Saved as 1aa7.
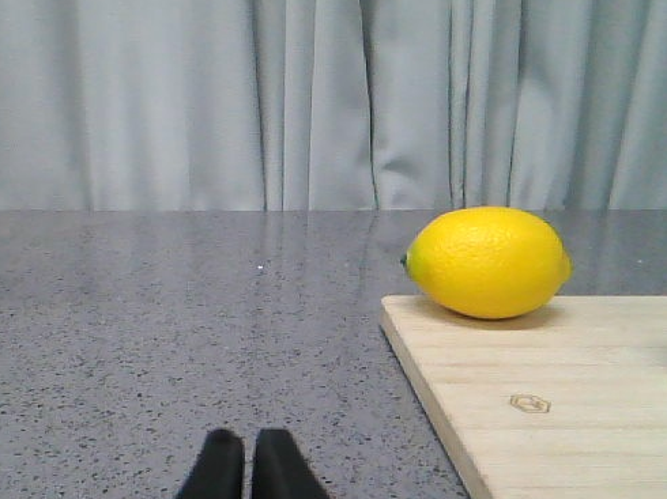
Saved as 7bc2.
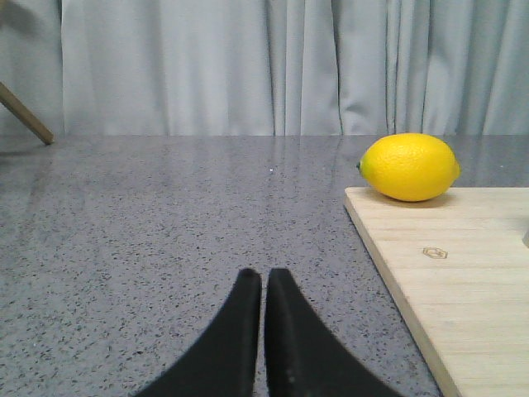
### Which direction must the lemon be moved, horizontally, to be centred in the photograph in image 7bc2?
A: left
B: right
A

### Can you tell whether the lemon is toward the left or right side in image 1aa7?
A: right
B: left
A

